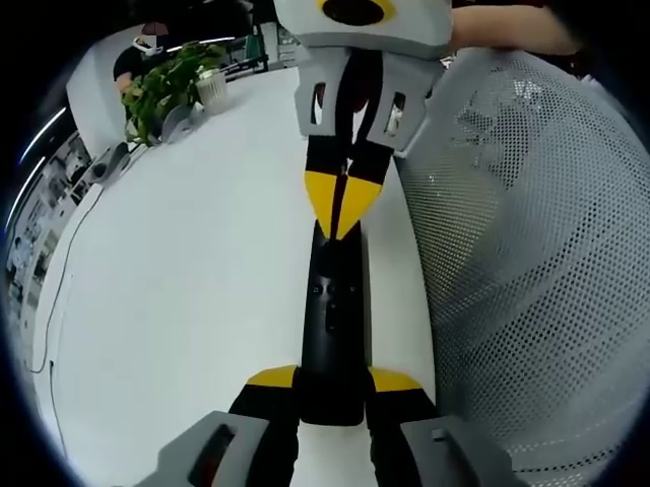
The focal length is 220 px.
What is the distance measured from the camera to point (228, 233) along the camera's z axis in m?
0.203

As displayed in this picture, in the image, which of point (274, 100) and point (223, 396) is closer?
point (223, 396)

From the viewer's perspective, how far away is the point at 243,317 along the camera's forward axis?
0.526 ft

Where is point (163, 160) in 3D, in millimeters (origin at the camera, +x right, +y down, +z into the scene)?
(-377, -215, 318)

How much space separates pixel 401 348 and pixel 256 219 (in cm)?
18.3

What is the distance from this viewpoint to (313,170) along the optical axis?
128 millimetres

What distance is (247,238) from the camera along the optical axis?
19.9cm

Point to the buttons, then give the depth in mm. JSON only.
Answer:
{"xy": [330, 295], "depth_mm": 136}

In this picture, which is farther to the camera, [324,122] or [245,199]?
[245,199]

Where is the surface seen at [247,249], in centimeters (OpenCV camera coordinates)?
(-8.4, -1.0, 19.3)

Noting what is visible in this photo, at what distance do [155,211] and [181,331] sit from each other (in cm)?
20.5

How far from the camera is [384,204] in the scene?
217 millimetres

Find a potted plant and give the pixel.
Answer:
[168,86]

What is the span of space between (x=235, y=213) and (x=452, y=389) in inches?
10.54

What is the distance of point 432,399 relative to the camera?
0.125m

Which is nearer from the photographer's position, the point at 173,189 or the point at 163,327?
the point at 163,327

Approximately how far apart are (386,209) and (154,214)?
32.0cm

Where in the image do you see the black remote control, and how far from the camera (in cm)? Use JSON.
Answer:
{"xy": [332, 325], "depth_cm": 12.7}

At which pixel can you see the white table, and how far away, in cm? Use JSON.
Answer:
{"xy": [184, 295], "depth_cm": 16.8}

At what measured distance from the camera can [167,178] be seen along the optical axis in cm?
27.5

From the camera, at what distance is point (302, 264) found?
0.184 meters
